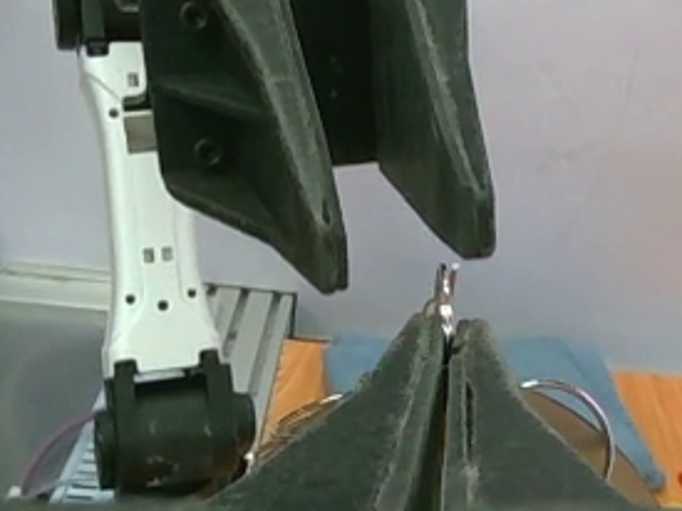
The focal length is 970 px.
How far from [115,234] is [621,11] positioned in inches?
17.47

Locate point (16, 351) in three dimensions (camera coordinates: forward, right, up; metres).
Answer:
(0.834, -0.259, -0.076)

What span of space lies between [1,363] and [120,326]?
0.962 feet

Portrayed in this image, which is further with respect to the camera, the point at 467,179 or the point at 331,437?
the point at 467,179

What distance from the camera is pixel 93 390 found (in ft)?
2.617

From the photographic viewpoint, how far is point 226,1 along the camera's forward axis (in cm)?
17.7

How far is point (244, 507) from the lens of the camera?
7.8 centimetres

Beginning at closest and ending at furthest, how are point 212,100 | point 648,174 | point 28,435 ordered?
point 212,100
point 28,435
point 648,174

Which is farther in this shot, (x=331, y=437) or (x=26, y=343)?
(x=26, y=343)

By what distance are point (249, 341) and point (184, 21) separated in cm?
67.9

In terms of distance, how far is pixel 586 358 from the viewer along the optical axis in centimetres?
84.8

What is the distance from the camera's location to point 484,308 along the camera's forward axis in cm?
91.9

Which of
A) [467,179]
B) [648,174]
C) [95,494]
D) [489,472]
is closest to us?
[489,472]

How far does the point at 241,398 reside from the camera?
59.5cm

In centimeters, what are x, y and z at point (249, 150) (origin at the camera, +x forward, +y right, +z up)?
(20.5, -1.8, 2.2)

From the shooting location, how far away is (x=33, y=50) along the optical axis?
82.5 cm

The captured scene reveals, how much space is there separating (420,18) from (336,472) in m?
0.118

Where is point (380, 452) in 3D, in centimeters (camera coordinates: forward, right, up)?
(9.3, 0.4, -1.9)

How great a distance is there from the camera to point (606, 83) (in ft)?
2.608

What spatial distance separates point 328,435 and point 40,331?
2.634ft

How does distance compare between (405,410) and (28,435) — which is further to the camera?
(28,435)

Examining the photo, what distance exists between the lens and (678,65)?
0.781 m

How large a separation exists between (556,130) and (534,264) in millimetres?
137
